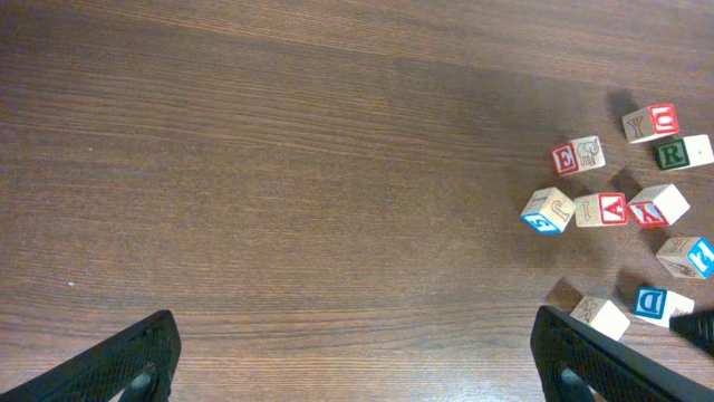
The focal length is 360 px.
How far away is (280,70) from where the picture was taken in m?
0.333

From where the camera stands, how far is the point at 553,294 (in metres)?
0.351

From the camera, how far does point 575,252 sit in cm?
36.1

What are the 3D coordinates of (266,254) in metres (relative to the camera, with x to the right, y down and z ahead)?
(-0.079, 0.044, 0.308)

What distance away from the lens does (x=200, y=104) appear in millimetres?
316

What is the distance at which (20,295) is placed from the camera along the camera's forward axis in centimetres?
27.2

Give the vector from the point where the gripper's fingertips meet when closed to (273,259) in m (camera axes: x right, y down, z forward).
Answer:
(-0.071, 0.016, 0.213)

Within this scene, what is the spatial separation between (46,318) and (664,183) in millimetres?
595

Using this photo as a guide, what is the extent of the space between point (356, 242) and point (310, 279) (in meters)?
0.051

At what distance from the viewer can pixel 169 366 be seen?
91 millimetres

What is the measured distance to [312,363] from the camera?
302 mm

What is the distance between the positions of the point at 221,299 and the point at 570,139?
1.233 ft

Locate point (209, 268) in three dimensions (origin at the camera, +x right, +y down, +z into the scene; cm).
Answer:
(-12.4, 5.5, 29.8)

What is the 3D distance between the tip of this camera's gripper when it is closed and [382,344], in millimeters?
238

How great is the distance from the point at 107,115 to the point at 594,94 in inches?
18.87

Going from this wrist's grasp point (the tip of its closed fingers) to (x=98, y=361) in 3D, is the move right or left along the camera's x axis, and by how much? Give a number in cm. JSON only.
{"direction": "left", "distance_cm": 4.8}

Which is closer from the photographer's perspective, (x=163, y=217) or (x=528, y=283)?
(x=163, y=217)

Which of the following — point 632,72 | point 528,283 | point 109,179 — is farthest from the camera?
point 632,72

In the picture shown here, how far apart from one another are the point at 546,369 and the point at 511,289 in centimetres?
27.6

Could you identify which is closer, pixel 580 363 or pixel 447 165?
pixel 580 363

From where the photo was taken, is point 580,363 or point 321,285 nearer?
point 580,363

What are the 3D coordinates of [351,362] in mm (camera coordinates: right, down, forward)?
(-6, 137, 308)

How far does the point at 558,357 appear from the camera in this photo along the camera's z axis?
84 millimetres

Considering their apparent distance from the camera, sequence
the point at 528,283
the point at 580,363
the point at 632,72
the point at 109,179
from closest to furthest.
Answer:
the point at 580,363 < the point at 109,179 < the point at 528,283 < the point at 632,72

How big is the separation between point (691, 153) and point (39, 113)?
60.3cm

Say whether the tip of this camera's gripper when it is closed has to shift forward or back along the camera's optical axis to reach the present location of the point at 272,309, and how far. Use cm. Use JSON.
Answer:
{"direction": "forward", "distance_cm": 20.7}

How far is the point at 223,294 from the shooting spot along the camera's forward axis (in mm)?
297
